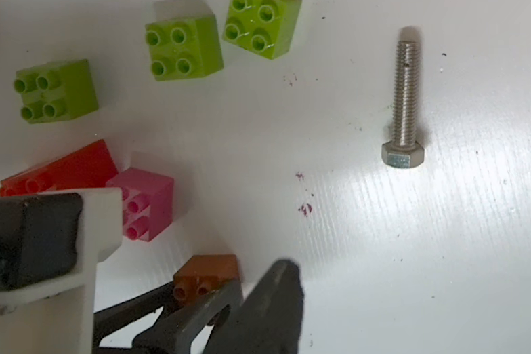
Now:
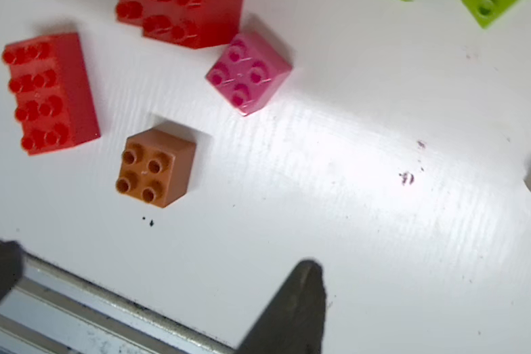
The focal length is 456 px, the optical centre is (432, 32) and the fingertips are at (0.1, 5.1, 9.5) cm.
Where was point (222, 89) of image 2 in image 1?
[127, 233]
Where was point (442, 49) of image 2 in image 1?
[268, 90]
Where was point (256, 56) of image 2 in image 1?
[135, 190]
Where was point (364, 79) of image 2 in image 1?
[230, 150]
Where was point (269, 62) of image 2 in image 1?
[149, 187]
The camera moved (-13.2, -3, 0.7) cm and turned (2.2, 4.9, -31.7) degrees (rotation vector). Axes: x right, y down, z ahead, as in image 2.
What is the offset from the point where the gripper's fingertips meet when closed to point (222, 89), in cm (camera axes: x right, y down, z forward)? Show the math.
Match in image 1: (127, 233)
Lens distortion: small
With the camera's turn undone = (127, 233) rotated by (-2.2, -4.9, 31.7) degrees = (-7, 50)
Parallax in x = -7 − 222 = -229 px
Pixels from centre = -7 − 432 = -439 px
Depth = (focal length × move right − pixels from centre × move ahead) / parallax = (456 × (-13.2) − (-439) × 0.7) / (-229) = (-6019.2 − (-307.3)) / (-229) = -5711.9 / (-229) = 24.9 cm
Right of the camera ≈ -11.5 cm
Down from the camera ≈ 2.9 cm
Offset = (right, down, depth) − fingertips = (-11.5, 2.9, 24.9) − (0.1, 5.1, 9.5) = (-11.6, -2.2, 15.4) cm
Is that point where the fingertips would close? no
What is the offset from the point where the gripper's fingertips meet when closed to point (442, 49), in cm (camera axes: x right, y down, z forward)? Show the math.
Match in image 1: (268, 90)
Lens distortion: small
With the camera's turn undone = (268, 90) rotated by (-2.2, -4.9, 31.7) degrees = (213, 0)
Parallax in x = 213 − 442 = -229 px
Pixels from centre = 213 − 432 = -219 px
Depth = (focal length × move right − pixels from centre × move ahead) / parallax = (456 × (-13.2) − (-219) × 0.7) / (-229) = (-6019.2 − (-153.3)) / (-229) = -5865.9 / (-229) = 25.6 cm
Right of the camera = (x − centre x) × depth / focal length = (442 − 432) × 25.6 / 456 = 0.6 cm
Down from the camera = (y − centre y) × depth / focal length = (49 − 32) × 25.6 / 456 = 1.0 cm
Offset = (right, down, depth) − fingertips = (0.6, 1.0, 25.6) − (0.1, 5.1, 9.5) = (0.5, -4.1, 16.1) cm
Is that point where the fingertips would close? no
